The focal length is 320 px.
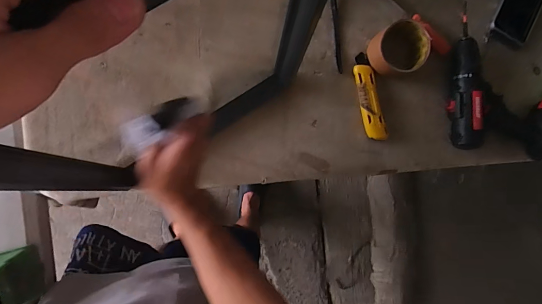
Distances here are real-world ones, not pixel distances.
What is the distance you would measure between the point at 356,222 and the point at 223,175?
100.1 centimetres

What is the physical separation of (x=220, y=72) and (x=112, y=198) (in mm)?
897

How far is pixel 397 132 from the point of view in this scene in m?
0.55

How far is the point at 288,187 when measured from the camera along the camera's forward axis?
1.28 meters

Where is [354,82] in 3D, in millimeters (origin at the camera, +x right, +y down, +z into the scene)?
(140, -116, 530)

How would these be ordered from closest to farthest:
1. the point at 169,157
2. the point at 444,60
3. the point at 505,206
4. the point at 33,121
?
the point at 169,157, the point at 33,121, the point at 444,60, the point at 505,206

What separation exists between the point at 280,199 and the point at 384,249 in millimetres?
502

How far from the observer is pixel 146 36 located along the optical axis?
48.4 centimetres

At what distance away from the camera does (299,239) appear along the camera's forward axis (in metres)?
1.31

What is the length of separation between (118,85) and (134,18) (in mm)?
383

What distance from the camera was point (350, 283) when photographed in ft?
4.46

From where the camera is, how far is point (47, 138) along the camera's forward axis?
1.525 feet

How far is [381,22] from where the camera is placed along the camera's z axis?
1.766 feet

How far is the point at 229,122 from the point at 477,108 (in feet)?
1.32

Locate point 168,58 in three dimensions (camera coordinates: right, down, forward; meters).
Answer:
(-0.159, -0.146, 0.494)

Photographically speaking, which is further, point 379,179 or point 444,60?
point 379,179

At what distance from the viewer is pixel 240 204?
3.982 feet

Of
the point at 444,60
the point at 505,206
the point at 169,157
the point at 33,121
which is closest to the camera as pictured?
the point at 169,157

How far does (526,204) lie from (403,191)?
0.42 metres

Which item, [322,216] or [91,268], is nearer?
[91,268]

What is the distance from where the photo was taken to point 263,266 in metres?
1.30

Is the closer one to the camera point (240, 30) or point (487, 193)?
point (240, 30)

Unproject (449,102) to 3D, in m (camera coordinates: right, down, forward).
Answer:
(0.307, -0.085, 0.545)
